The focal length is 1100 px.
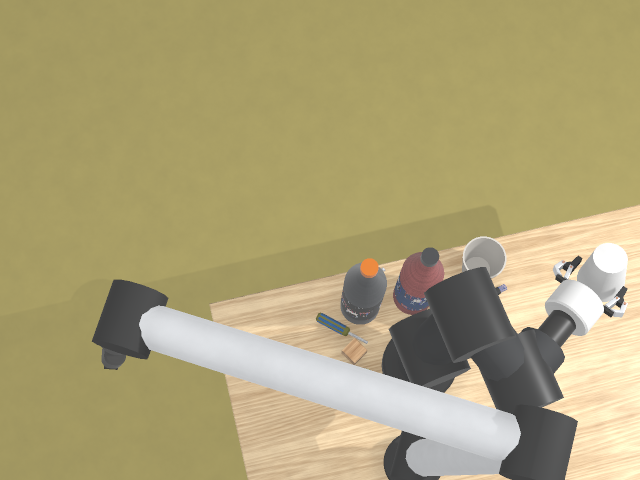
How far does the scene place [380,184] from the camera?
118.83 inches

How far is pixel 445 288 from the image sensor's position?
66.27 inches

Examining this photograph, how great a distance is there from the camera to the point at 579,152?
10.020 ft

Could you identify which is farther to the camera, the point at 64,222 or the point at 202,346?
the point at 64,222

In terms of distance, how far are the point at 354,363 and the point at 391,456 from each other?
0.18 meters

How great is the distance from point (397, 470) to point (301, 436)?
22.7cm

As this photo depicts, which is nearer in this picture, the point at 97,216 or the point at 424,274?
the point at 424,274

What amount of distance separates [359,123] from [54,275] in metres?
0.93

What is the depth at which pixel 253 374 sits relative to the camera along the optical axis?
148.4cm

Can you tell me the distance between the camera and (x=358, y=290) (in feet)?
6.29

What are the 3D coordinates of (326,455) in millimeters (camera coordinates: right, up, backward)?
(12, -400, -2053)

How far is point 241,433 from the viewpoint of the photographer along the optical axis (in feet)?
6.76

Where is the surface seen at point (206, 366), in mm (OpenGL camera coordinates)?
(-155, -173, -1513)

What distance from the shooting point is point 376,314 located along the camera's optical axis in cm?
209.8

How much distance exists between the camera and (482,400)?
208.6 cm

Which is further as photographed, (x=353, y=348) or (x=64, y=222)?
(x=64, y=222)

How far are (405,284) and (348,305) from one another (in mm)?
120
